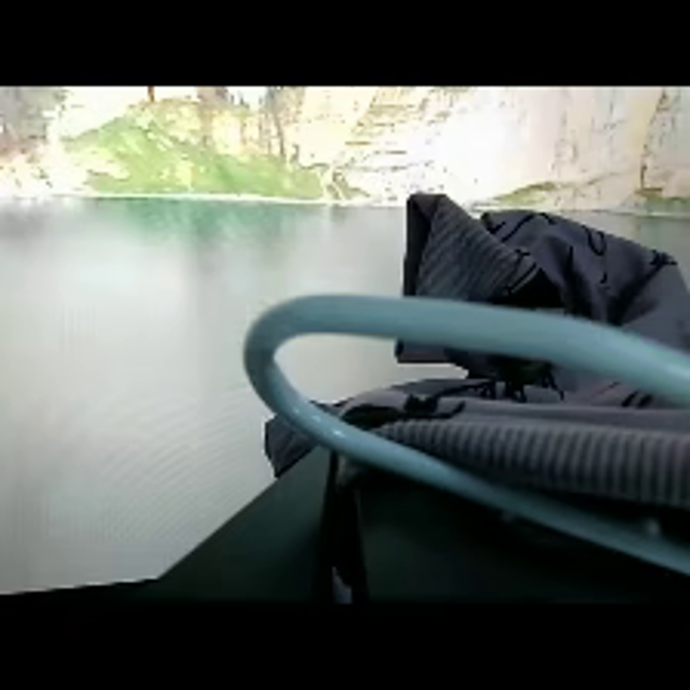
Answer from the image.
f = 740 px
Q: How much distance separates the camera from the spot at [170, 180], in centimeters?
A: around 34.2 centimeters
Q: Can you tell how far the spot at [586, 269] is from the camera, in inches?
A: around 15.3 inches
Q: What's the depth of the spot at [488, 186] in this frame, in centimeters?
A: around 40.9 centimeters
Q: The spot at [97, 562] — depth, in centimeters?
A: around 33.6 centimeters
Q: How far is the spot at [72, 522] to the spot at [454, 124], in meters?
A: around 0.279 meters
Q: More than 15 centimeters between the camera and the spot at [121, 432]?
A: yes
